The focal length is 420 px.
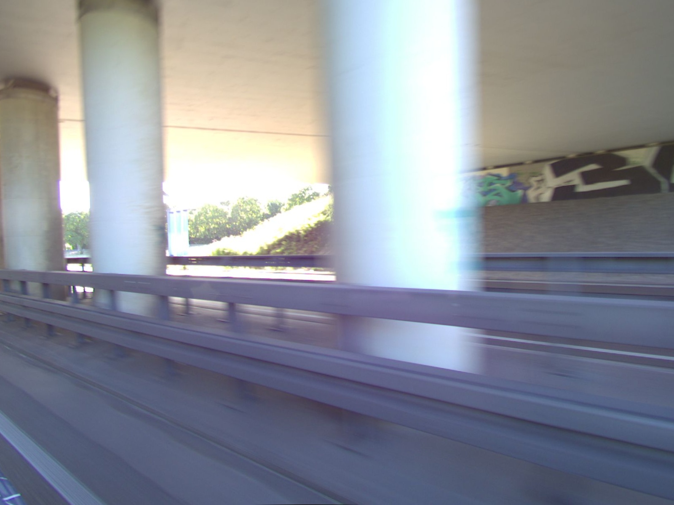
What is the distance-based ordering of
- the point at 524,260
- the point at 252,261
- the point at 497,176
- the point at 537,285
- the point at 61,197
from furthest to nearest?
the point at 497,176
the point at 524,260
the point at 61,197
the point at 252,261
the point at 537,285

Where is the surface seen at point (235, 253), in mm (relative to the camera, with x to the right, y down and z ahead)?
(-1827, 13, 7411)

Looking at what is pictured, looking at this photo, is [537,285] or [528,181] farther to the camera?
[528,181]

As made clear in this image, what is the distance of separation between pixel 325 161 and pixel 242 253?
160 inches

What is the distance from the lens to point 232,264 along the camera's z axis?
7469 mm

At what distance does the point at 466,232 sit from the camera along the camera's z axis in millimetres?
24375

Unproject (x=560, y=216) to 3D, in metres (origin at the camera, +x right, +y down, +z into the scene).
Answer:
(11.41, -1.82, 22.27)

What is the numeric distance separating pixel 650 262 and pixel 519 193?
76.5ft

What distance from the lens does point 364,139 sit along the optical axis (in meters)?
3.26

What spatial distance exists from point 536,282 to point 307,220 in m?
30.9

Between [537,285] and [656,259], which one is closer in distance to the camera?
[537,285]

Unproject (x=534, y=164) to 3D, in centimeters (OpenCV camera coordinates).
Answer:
(1135, -495, 2503)

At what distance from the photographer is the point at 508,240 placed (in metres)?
22.3

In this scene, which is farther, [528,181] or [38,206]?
[528,181]

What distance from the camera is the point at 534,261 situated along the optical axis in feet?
66.1

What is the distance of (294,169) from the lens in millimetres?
24012

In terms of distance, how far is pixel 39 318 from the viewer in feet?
27.8

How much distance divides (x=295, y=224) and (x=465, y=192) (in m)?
13.7

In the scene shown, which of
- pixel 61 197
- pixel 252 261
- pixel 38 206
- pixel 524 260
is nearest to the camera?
pixel 252 261

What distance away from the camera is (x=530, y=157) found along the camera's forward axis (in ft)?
81.3

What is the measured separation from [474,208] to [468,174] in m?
2.60

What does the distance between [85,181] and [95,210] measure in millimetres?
554

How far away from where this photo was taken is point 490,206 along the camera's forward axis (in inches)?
1007
